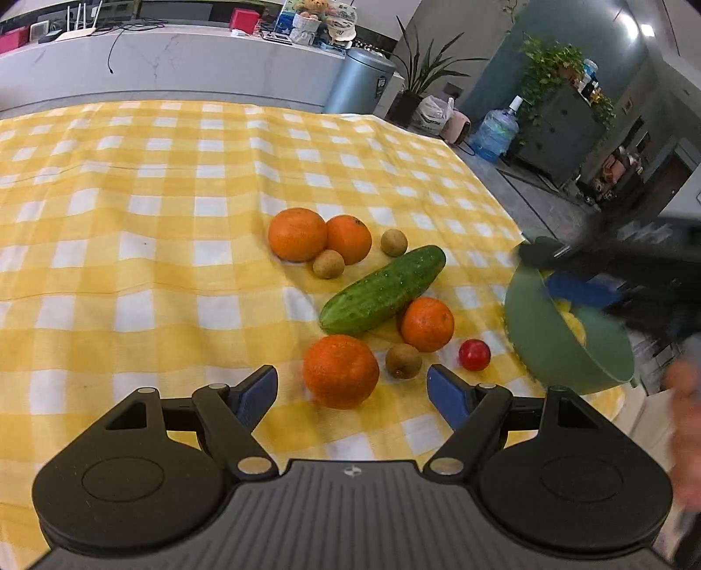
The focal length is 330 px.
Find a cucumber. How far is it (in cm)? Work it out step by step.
Position in the image: (373, 299)
Opposite edges: (372, 273), (396, 313)
Span in the image = √((396 − 372)² + (313 − 273)²) = 47 px
True span ≈ 3.4 cm
Depth = focal length × true span / span in the image = 330 × 3.4 / 47 = 23.9 cm
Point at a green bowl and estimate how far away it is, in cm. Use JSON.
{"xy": [541, 337], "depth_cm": 25.9}
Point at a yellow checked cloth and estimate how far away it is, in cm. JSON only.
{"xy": [139, 272], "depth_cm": 19.2}
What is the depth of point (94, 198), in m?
0.207
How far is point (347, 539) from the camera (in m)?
0.041
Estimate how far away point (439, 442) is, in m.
0.212
